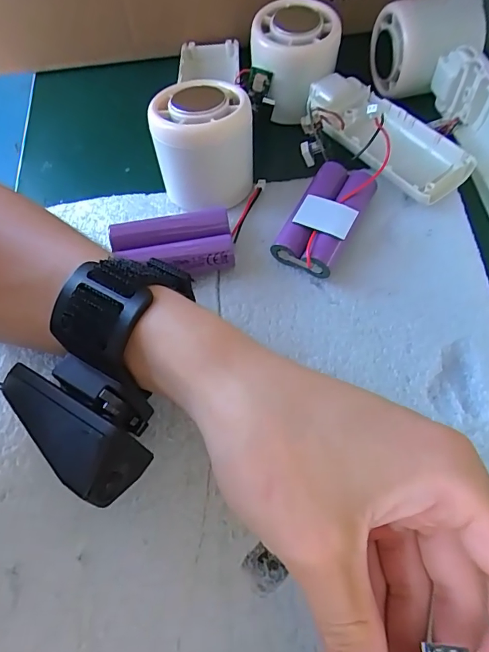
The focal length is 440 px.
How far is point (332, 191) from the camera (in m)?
0.24
